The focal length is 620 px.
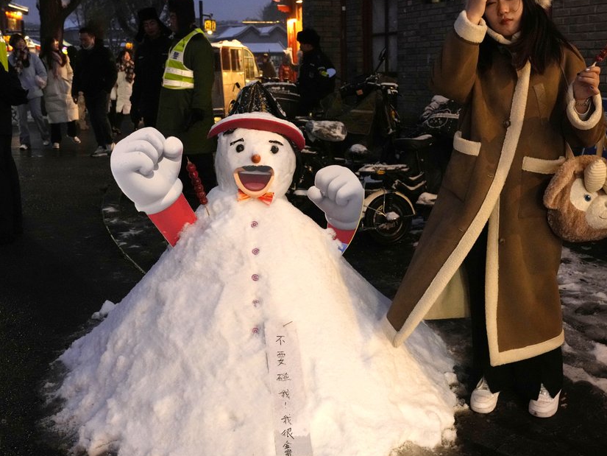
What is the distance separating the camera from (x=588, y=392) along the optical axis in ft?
10.7

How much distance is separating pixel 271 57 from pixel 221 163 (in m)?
51.0

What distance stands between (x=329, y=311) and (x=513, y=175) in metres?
1.02

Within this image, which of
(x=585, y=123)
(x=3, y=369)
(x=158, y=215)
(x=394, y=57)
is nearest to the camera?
(x=585, y=123)

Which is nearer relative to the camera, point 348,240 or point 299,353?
point 299,353

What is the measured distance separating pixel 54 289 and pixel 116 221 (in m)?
2.12

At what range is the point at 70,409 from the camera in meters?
3.05

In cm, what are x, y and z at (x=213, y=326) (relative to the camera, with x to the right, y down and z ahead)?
(-39, 43, 273)

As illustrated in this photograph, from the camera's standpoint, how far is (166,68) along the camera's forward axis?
586cm

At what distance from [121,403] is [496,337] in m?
1.70

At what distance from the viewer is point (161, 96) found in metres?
5.89

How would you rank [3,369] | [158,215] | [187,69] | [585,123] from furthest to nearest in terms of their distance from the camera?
[187,69] > [3,369] > [158,215] > [585,123]

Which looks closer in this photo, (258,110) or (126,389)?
(126,389)

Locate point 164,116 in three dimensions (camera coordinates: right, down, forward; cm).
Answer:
(-130, -104, 586)

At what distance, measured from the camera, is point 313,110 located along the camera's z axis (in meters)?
8.38

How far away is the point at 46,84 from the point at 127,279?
8128 millimetres

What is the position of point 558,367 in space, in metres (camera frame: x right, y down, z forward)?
(1.23, 0.67, 2.99)

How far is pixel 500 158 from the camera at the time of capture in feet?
8.74

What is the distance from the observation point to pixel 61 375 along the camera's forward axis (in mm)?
3538

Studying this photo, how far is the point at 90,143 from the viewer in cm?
1418

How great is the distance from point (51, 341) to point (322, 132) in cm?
337

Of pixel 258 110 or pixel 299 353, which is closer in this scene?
pixel 299 353

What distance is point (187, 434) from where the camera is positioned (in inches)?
102
